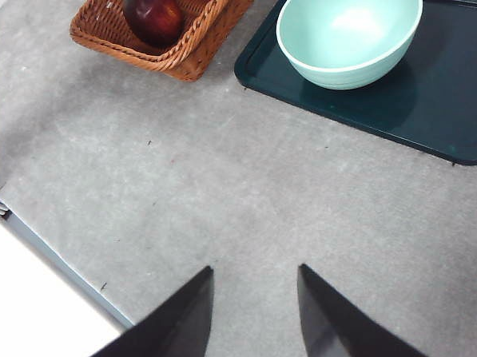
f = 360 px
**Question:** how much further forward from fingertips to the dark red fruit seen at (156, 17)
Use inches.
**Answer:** The dark red fruit seen at (156, 17) is 13.7 inches ahead.

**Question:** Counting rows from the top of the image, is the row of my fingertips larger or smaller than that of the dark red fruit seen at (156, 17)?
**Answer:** The row number is larger for the fingertips.

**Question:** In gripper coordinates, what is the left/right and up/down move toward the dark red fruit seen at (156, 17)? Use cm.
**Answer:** In gripper coordinates, pointing the fingers straight at the dark red fruit seen at (156, 17) calls for a shift of 11.0 centimeters left and 10.6 centimeters up.

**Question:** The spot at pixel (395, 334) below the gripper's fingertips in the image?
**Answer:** Yes.

